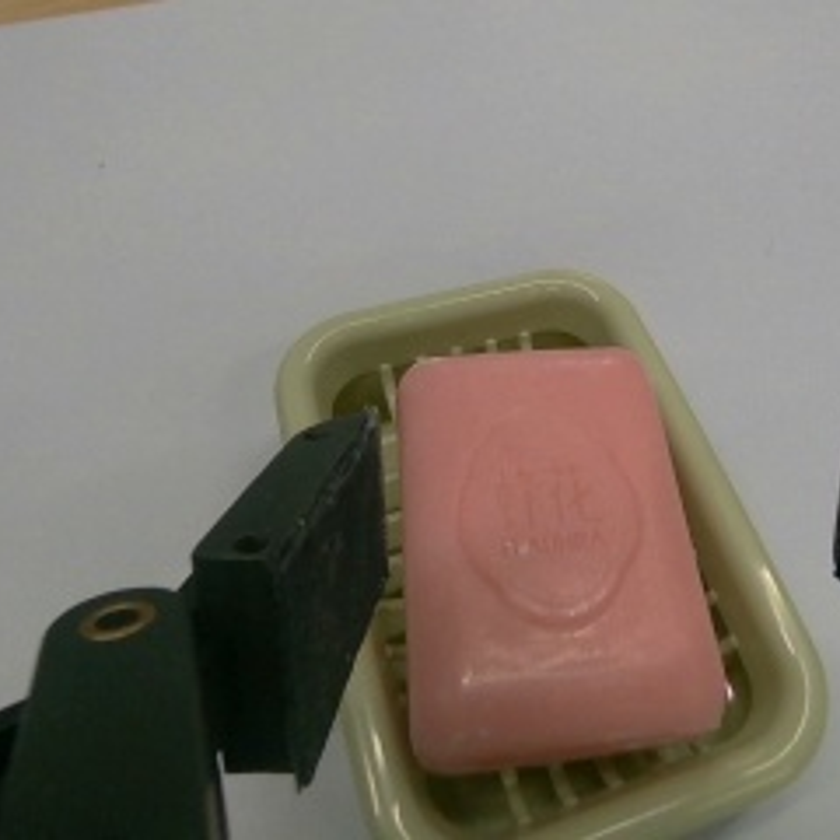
For my lab report, what is the width of the pink soap bar seen at [565, 663] in centimetres?
Answer:
That'd be about 5.1 cm.
How long is it, the pink soap bar seen at [565, 663] in centimetres?
Answer:
Around 7.5 cm, longest side.
What's the distance between the pink soap bar seen at [565, 663] and the soap dish seen at [652, 792] in centimetres?
Answer:
2.8 cm
